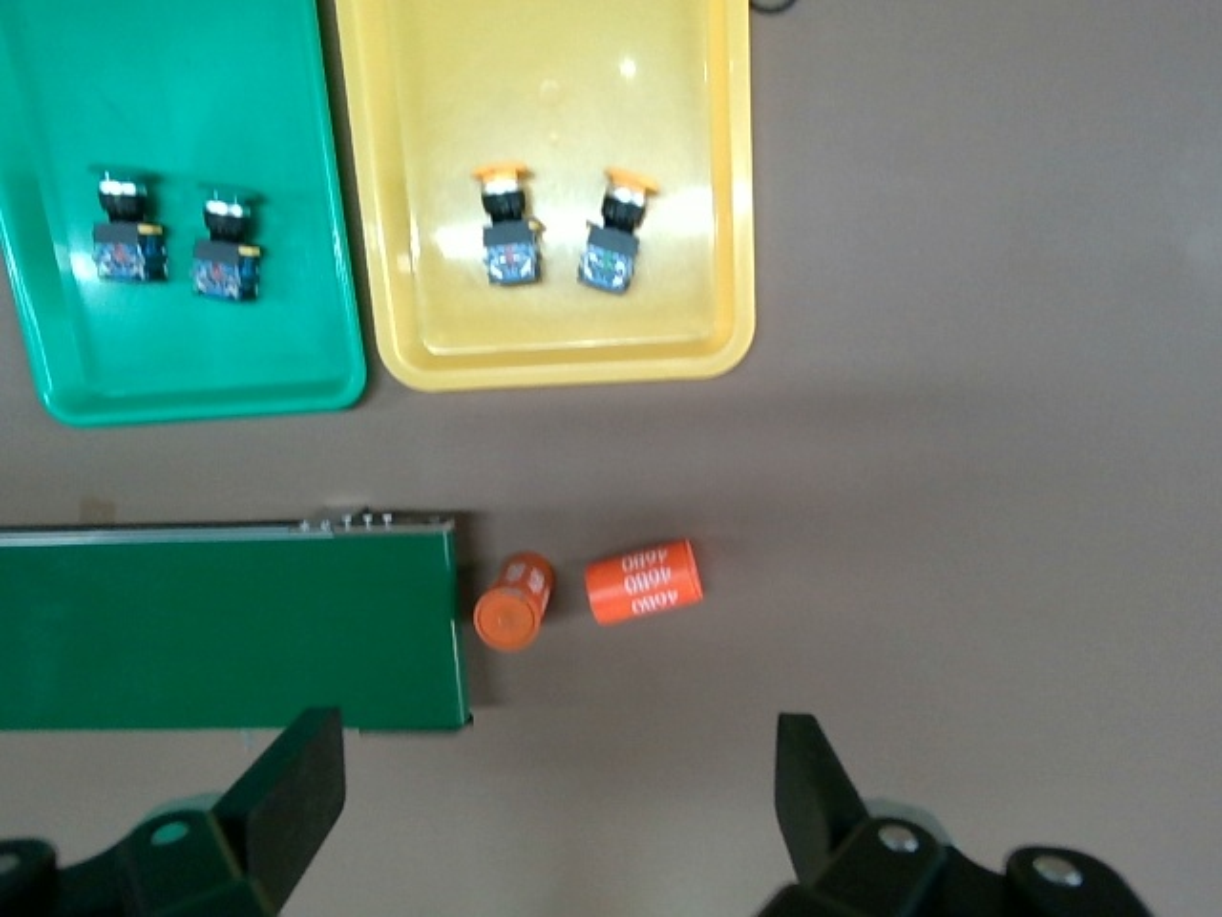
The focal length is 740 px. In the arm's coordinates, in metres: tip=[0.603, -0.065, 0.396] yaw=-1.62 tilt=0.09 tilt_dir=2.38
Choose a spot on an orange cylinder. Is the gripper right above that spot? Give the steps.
Orange cylinder: pixel (652, 581)
Going straight down, the gripper lands at: (627, 444)
Offset right in the picture ≈ 0.018 m
Offset up in the picture ≈ -0.095 m
Picture right, in the arm's axes = (cos(yaw), sin(yaw)) = (cos(-1.62), sin(-1.62)) = (-0.049, -0.999)
Picture up, in the arm's axes = (-sin(yaw), cos(yaw)) = (0.999, -0.049)
Move = offset right * picture right + offset up * picture up = 0.018 * (-0.049, -0.999) + (-0.095) * (0.999, -0.049) = (-0.096, -0.013) m
Target = tip + move = (0.603, -0.065) + (-0.096, -0.013) = (0.507, -0.078) m
Distance to move = sqrt((-0.096)^2 + (-0.013)^2) = 0.097 m
Lined up (within 0.02 m)? 0.097 >= 0.02, so no
